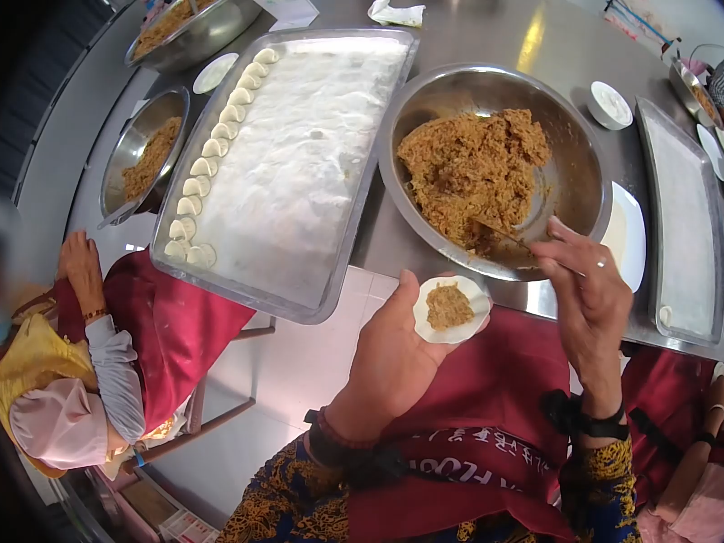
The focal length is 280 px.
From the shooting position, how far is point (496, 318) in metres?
0.414

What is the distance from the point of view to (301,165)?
14.69 inches

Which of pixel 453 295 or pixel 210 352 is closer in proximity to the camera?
pixel 453 295

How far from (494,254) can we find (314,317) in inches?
8.50

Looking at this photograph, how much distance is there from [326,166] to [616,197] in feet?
1.444

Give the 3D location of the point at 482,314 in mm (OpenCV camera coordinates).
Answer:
(117, 42, 251)

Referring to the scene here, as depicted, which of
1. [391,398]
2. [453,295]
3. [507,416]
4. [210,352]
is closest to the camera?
[391,398]

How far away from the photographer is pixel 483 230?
29.2 cm

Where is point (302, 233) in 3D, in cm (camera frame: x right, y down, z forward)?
(-7.9, -4.9, 35.7)

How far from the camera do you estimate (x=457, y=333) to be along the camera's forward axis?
246 millimetres

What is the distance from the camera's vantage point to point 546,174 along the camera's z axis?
31.7cm

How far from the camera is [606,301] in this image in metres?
0.139

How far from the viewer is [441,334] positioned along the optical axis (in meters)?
0.250

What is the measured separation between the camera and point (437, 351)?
0.248 metres

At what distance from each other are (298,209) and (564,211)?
0.358 m

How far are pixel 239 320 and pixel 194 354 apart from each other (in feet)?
0.429

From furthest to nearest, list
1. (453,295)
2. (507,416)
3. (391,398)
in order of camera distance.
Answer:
(507,416) > (453,295) > (391,398)

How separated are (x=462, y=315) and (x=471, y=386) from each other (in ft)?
0.610

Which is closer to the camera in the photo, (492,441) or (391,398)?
(391,398)

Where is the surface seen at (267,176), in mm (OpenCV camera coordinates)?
(-143, -140, 382)

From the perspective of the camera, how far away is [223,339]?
1.702 ft

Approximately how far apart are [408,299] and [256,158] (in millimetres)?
330
